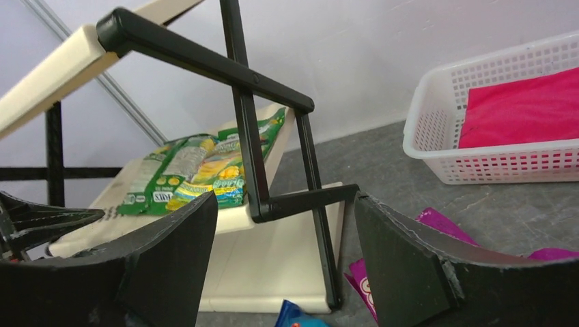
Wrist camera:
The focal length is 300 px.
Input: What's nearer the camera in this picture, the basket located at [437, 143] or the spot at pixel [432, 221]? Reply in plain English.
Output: Between the basket located at [437, 143] and the spot at pixel [432, 221], the one that comes first in depth is the spot at pixel [432, 221].
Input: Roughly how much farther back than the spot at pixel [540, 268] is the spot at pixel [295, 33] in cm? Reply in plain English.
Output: From the camera, the spot at pixel [295, 33] is more distant than the spot at pixel [540, 268] by 60.6 centimetres.
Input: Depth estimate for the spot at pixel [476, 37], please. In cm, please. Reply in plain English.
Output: The depth at the spot at pixel [476, 37] is 56.2 centimetres.
